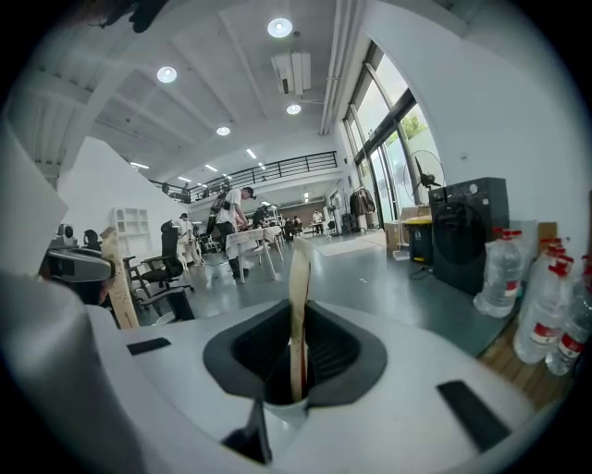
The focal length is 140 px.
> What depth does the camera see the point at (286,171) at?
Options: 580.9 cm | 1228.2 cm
580.9 cm
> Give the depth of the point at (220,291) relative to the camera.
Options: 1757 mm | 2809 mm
1757 mm
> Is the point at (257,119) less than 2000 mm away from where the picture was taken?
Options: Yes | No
No
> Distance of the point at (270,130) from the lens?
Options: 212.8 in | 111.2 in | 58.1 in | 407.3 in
212.8 in
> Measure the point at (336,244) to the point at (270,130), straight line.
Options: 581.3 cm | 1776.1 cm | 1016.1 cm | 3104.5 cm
581.3 cm
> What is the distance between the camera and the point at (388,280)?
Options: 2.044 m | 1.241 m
1.241 m
